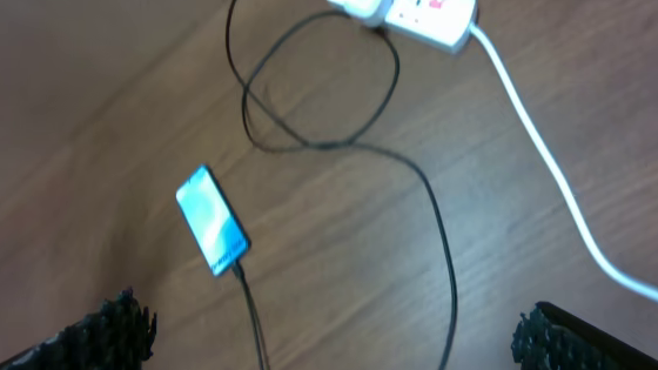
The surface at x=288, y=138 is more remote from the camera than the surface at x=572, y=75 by 0.153 m.
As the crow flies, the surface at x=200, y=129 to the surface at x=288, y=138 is 0.173 m.
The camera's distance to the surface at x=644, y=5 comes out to 0.366 m.
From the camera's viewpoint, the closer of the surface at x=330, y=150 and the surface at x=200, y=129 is the surface at x=330, y=150.
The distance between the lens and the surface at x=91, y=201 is 0.719 m.
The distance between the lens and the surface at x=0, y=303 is 0.793 m.
